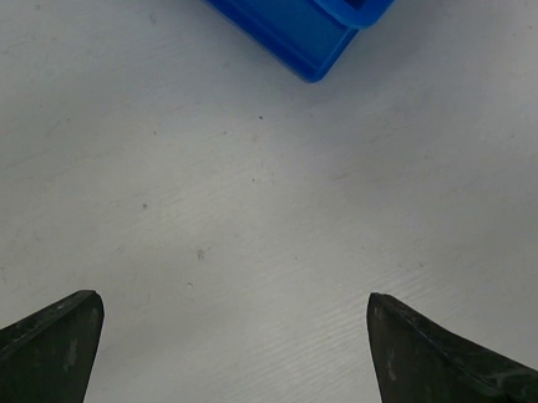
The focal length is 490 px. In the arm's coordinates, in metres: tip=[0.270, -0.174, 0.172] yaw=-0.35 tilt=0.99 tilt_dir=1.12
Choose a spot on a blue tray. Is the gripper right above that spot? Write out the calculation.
Blue tray: at (304, 19)
Spot straight below the gripper: (202, 300)
Gap right in the image ≈ 0.047 m
Gap up in the image ≈ 0.149 m
Image right, in the arm's axes = (cos(yaw), sin(yaw)) = (cos(-0.35), sin(-0.35)) = (0.939, -0.343)
Image up, in the arm's axes = (-sin(yaw), cos(yaw)) = (0.343, 0.939)
Move = gap right * image right + gap up * image up = 0.047 * (0.939, -0.343) + 0.149 * (0.343, 0.939) = (0.095, 0.124) m
New position = tip + move = (0.270, -0.174) + (0.095, 0.124) = (0.365, -0.050) m
Distance to move = sqrt(0.095^2 + 0.124^2) = 0.156 m
Lined up (within 0.02 m)? 0.156 >= 0.02, so no
